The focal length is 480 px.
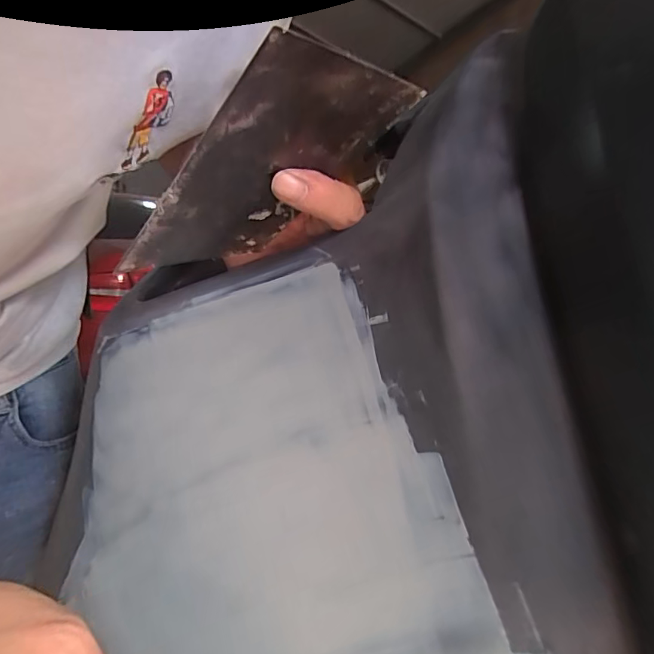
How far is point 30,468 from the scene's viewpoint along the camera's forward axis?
39.8 cm

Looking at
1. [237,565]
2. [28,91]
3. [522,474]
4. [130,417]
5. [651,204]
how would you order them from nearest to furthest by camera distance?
[522,474]
[28,91]
[237,565]
[130,417]
[651,204]

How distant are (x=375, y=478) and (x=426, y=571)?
3.8 centimetres

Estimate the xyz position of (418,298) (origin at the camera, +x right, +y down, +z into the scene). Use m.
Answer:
(0.038, -0.012, 0.197)

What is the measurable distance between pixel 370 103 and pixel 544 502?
0.510ft

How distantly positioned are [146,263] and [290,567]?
0.16 m

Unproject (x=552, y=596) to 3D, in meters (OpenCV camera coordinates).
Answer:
(0.073, 0.088, 0.155)

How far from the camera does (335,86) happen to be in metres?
0.17

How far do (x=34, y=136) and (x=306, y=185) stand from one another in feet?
0.39

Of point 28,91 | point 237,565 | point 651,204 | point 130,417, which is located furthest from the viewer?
point 651,204

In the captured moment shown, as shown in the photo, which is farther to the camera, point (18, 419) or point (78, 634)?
point (18, 419)

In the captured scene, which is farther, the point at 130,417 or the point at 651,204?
the point at 651,204

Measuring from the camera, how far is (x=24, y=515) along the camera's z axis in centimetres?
39.1

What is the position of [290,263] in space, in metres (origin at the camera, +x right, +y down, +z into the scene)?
(-0.019, -0.034, 0.252)

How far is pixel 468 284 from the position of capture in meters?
0.19

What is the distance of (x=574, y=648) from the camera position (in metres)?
0.15

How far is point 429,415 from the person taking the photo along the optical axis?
0.612ft

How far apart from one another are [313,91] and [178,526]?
21.4 cm

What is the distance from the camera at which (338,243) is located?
24.0 cm

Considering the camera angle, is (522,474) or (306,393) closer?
(522,474)

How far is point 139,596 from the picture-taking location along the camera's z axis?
0.25 meters

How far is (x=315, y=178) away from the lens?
205mm
